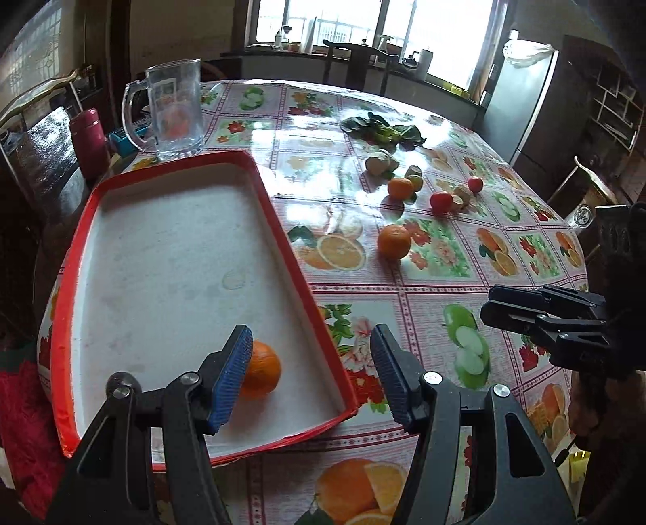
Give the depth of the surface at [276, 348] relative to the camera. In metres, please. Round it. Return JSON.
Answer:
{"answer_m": 0.17}
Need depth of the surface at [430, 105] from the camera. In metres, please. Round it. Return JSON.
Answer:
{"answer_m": 1.34}
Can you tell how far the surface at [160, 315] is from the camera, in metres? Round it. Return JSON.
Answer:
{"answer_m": 0.17}
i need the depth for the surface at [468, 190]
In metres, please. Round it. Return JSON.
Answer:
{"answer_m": 0.33}
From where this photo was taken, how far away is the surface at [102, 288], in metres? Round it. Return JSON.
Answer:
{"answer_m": 0.17}
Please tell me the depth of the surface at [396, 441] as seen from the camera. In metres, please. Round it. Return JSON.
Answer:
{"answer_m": 0.13}
